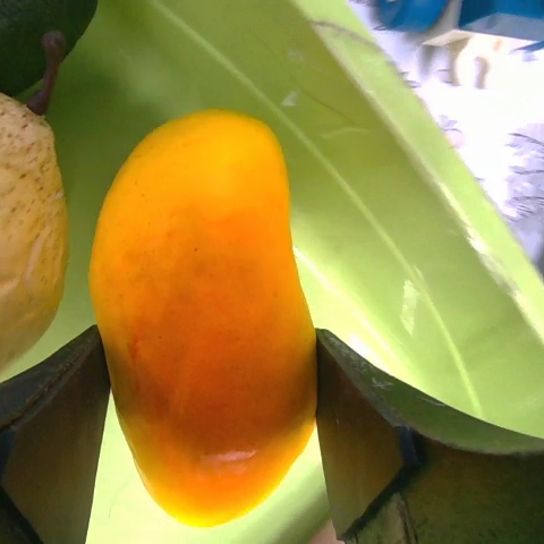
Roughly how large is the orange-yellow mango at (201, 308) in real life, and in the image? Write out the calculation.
Physical size ≈ 10.4 cm
Opposite edges: (169, 122), (238, 516)
Size in the image = sqrt((238 - 169)^2 + (516 - 122)^2) = 400 px
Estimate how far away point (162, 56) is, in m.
0.157
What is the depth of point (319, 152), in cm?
14.2
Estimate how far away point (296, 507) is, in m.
0.211
